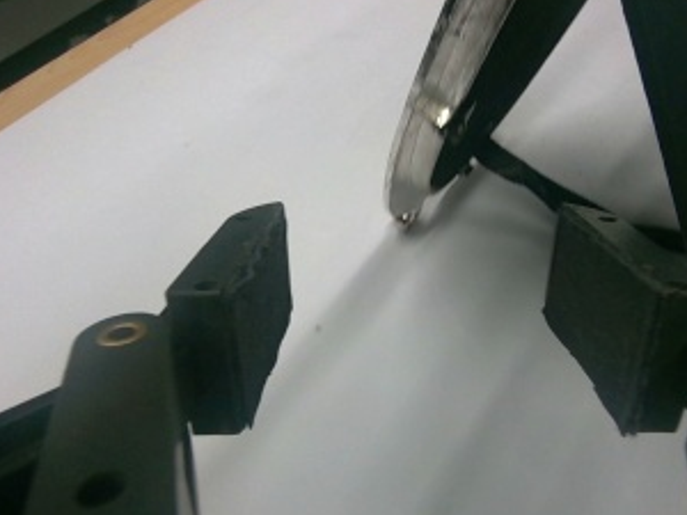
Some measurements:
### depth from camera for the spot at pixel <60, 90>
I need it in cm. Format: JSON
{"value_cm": 36.5}

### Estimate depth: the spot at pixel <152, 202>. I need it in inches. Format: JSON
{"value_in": 9.9}

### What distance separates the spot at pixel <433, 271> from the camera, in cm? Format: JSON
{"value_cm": 18.8}

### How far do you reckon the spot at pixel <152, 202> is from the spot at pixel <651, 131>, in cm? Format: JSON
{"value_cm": 23.2}

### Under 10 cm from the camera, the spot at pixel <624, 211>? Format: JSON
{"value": false}

